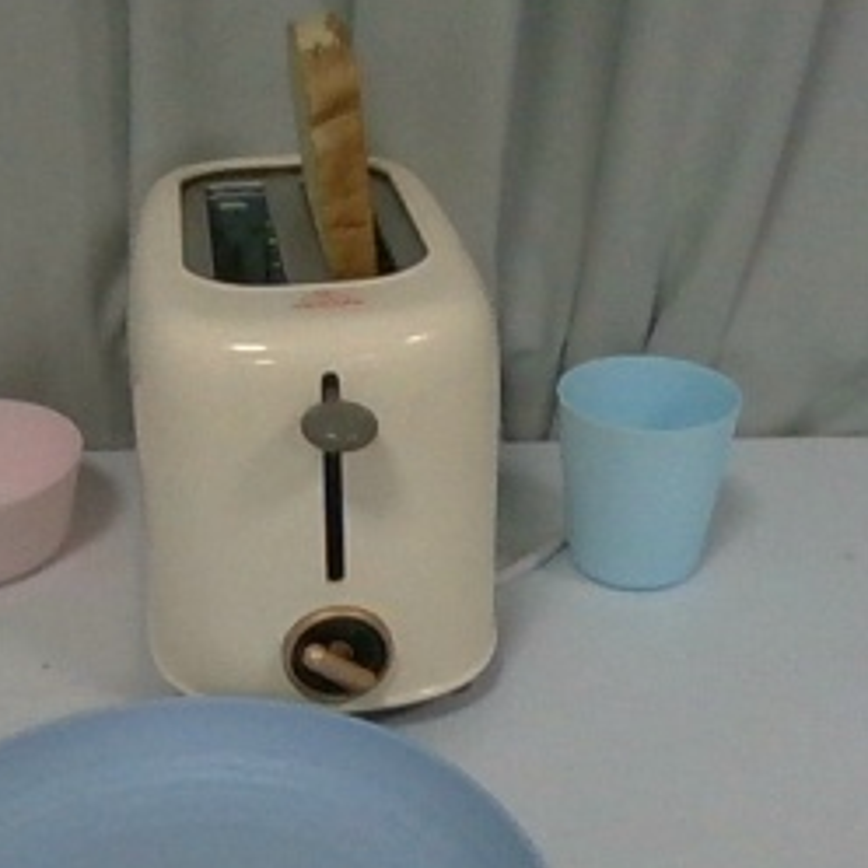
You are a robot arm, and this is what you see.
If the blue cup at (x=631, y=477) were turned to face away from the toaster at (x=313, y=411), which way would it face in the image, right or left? right
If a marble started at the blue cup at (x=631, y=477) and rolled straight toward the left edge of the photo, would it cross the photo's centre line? yes
